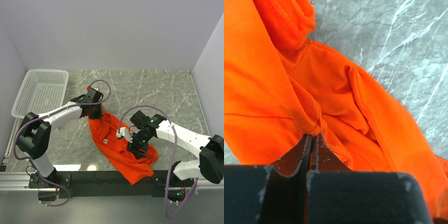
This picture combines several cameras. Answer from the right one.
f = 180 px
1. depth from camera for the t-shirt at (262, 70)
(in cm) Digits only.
13.3
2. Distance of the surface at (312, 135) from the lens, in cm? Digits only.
12.9
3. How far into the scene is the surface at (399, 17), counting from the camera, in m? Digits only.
0.202
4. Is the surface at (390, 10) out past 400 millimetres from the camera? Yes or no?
No
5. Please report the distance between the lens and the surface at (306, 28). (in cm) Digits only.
14.9
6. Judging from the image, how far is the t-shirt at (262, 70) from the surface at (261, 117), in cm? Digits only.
4.3
